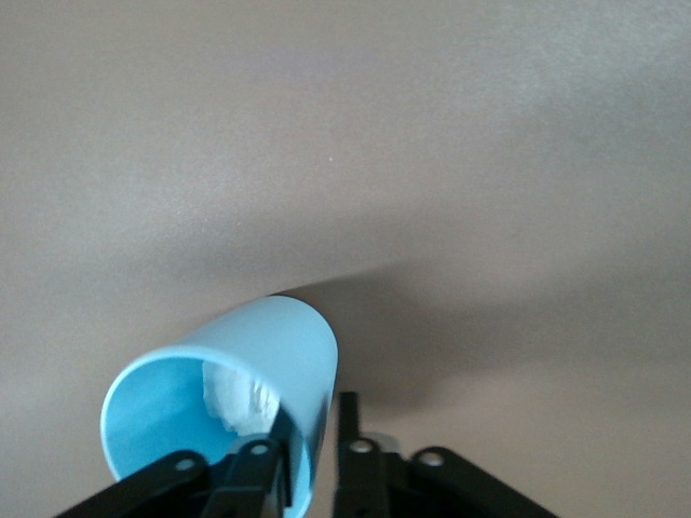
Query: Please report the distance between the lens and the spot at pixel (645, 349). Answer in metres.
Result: The camera is 0.188 m from the spot at pixel (645, 349).
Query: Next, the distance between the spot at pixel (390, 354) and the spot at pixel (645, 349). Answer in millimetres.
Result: ~116 mm
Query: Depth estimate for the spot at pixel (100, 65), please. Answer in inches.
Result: Looks like 8.0 in.
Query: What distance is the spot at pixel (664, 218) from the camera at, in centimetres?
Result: Somewhere near 17.4 cm.
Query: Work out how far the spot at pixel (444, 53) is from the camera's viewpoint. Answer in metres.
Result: The camera is 0.175 m from the spot at pixel (444, 53).
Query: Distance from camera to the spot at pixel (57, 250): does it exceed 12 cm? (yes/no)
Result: yes
